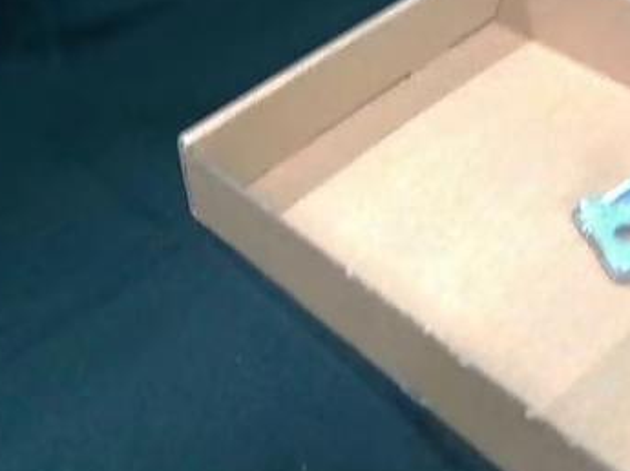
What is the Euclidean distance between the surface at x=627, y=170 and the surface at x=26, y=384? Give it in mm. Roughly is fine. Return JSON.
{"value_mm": 253}

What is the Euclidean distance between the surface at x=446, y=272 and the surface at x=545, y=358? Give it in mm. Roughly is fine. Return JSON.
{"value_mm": 46}

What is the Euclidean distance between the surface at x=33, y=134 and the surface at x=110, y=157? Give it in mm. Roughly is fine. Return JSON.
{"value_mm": 42}

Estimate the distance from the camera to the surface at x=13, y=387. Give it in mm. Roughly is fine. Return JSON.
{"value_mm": 237}

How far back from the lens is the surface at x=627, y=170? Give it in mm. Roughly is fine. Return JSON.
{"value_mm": 315}

